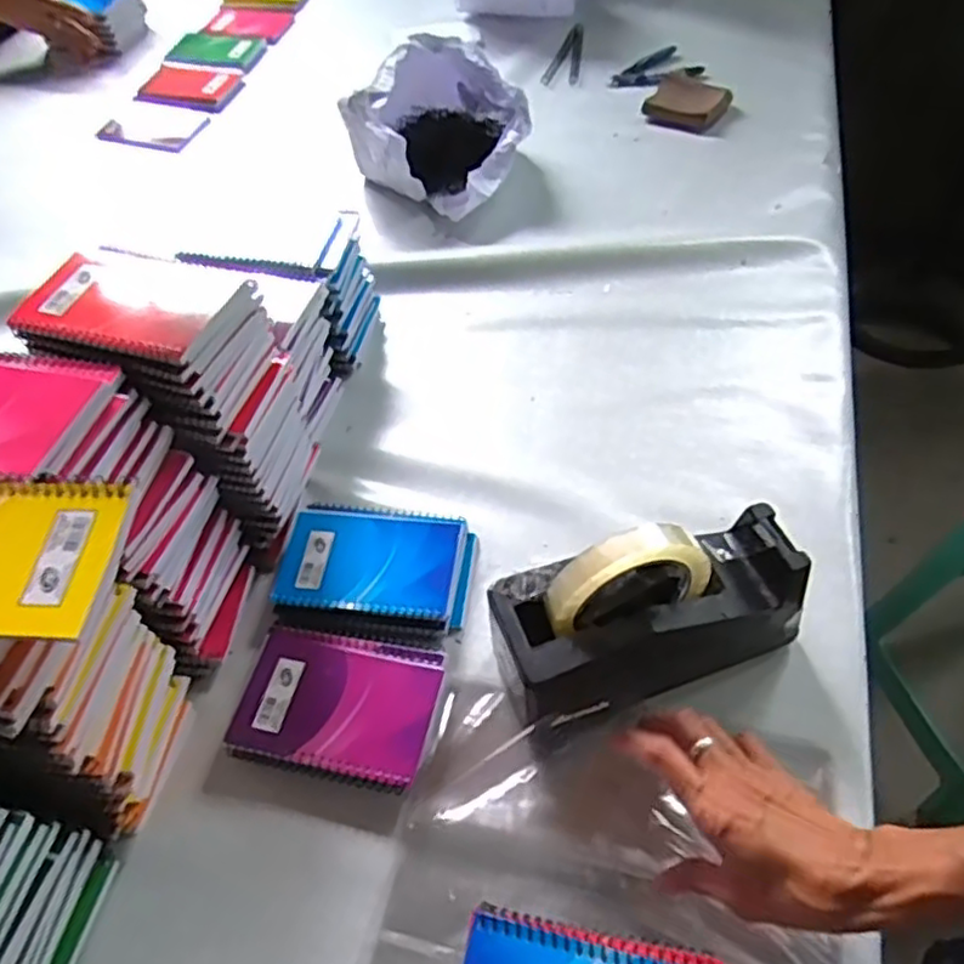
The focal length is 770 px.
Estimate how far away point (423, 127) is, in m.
0.81
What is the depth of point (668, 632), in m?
0.46
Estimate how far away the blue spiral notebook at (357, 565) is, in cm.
58.6
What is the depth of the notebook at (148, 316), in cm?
49.2
